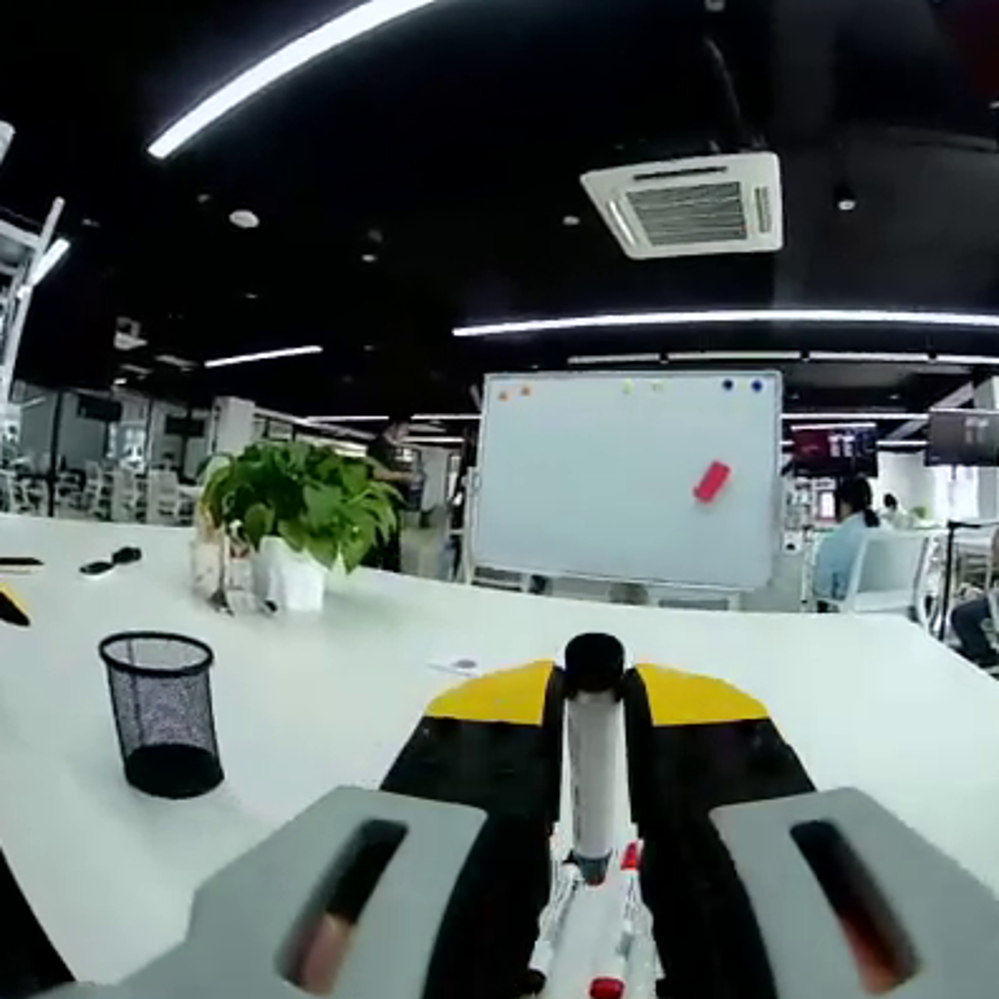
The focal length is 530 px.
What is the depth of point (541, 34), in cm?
176.2
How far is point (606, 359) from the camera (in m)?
5.349
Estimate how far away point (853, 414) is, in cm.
548.2
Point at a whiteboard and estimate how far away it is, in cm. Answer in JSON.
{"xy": [594, 460], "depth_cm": 152.1}
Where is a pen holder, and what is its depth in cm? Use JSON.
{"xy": [185, 758], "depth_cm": 22.2}
